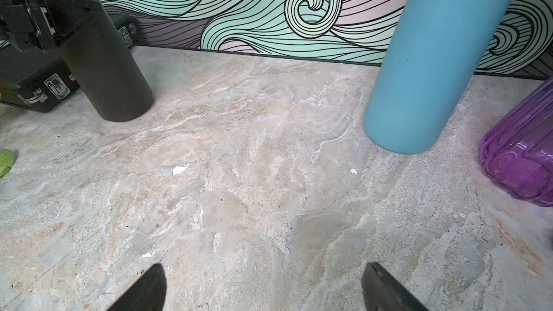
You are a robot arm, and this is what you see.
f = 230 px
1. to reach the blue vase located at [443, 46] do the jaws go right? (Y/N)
Y
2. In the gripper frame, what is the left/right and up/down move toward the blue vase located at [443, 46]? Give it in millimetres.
right by 180 millimetres, then up by 65 millimetres
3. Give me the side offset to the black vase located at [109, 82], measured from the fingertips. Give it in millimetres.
left by 242 millimetres
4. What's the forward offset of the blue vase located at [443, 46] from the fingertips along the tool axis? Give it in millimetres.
around 186 millimetres
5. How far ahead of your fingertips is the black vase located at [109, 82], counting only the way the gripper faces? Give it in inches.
around 12.0 inches
